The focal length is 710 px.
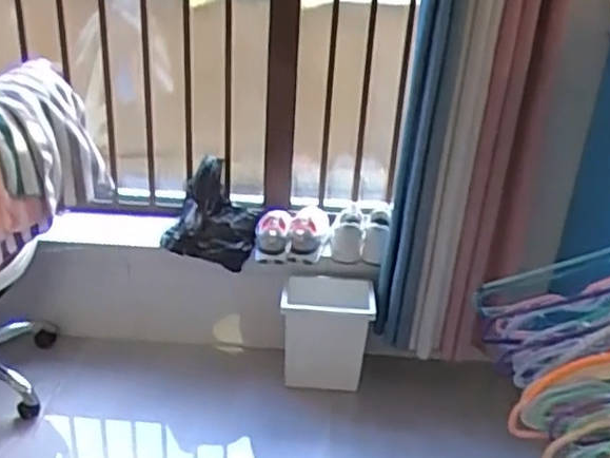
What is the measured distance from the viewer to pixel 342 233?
218.8 cm

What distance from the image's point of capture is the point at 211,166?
2.276m

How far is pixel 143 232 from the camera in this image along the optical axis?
92.00 inches

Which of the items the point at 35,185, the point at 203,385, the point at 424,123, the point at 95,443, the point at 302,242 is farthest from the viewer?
the point at 95,443

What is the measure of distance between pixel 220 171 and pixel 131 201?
39.2 cm

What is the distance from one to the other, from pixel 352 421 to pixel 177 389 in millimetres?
593

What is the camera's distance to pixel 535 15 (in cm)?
173.5

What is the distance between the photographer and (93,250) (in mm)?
2267

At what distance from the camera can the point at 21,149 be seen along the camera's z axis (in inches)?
62.27

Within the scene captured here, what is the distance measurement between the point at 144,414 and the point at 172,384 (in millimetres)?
183

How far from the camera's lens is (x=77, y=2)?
87.54 inches

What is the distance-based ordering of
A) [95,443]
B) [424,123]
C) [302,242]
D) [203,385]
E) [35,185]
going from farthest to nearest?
[95,443]
[203,385]
[302,242]
[424,123]
[35,185]

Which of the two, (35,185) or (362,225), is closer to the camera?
(35,185)

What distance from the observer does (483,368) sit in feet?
6.988

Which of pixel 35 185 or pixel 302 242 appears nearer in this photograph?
pixel 35 185

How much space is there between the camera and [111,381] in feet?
7.619

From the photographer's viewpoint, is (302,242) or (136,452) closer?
(302,242)

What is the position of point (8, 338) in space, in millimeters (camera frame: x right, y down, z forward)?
(-951, 350, 2264)

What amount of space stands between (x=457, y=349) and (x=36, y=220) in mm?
1255

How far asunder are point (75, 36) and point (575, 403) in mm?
2073

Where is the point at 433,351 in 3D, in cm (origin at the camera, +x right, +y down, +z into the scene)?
(39.0, 37.3, 218.4)

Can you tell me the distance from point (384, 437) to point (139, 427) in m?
0.892

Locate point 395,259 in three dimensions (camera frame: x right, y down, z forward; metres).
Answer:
(0.264, 0.088, 2.099)
